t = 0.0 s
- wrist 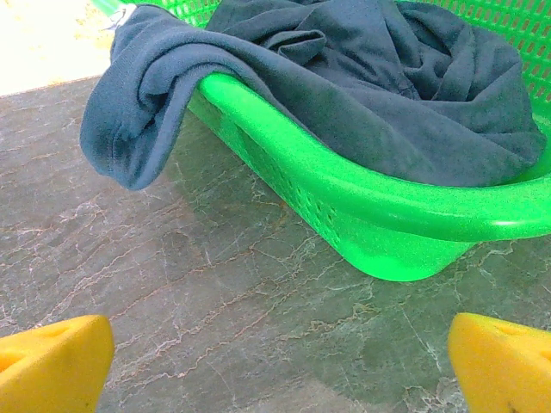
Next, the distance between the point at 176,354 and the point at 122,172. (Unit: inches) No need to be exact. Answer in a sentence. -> Between the point at 176,354 and the point at 122,172, the distance is 4 inches.
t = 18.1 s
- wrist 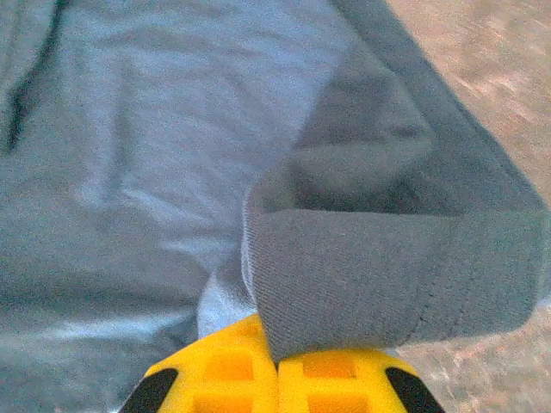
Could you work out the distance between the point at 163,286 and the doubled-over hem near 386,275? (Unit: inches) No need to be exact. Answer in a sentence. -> In the real scene, the point at 163,286 and the doubled-over hem near 386,275 are separated by 8 inches, point to point.
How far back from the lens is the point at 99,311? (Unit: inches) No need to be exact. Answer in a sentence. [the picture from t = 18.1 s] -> The photo places the point at 99,311 at a depth of 9 inches.
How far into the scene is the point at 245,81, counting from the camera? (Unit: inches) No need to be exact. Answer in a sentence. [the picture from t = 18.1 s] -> Relative to the camera, the point at 245,81 sits at a depth of 7 inches.
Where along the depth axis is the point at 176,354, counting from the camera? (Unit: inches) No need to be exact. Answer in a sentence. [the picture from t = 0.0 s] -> The point at 176,354 is at a depth of 6 inches.
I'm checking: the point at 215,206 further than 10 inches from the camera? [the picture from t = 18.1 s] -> no
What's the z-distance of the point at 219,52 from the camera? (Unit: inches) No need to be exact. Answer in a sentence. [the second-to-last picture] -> The point at 219,52 sits 5 inches from the camera.
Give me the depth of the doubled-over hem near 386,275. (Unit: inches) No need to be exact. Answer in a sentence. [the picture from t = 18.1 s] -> The camera's distance to the doubled-over hem near 386,275 comes out to 3 inches.
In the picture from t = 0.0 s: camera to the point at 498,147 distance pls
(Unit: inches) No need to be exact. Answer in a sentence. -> The depth at the point at 498,147 is 7 inches.
